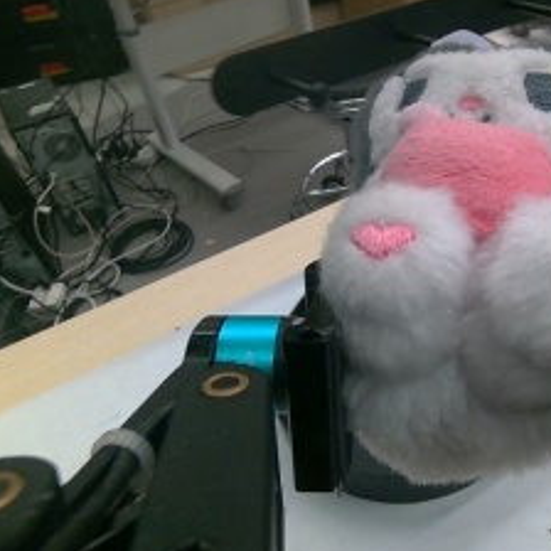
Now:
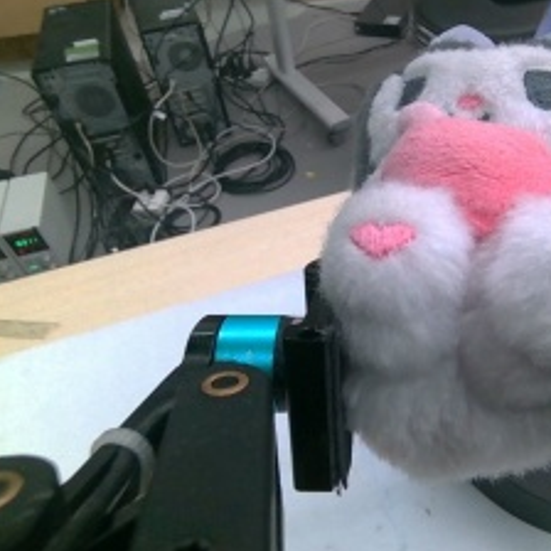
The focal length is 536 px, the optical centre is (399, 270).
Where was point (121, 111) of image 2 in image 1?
[1, 212]
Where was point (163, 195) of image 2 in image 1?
[59, 288]
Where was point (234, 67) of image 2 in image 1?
[118, 149]
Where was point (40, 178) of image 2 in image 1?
out of view
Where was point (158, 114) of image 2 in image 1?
[42, 208]
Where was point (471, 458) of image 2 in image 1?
moved
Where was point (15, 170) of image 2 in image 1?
out of view
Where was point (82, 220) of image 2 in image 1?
out of view
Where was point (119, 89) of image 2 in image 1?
out of view
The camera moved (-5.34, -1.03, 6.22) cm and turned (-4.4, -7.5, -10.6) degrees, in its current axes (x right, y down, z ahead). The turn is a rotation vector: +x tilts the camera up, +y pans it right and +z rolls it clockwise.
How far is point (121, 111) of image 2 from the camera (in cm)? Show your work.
Match in image 1: (1, 212)
Lens distortion: small
Without the rotation = (1, 212) rotated by (4.4, 7.5, 10.6) degrees = (115, 115)
Shift in x = 115 - 121 = -6 px, too small to triangulate
Estimated depth: about 125.3 cm
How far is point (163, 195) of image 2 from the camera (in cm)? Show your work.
Match in image 1: (59, 288)
Lens distortion: small
Without the rotation = (59, 288) rotated by (4.4, 7.5, 10.6) degrees = (155, 195)
Shift in x = 155 - 163 = -8 px, too small to triangulate
Estimated depth: about 135.9 cm
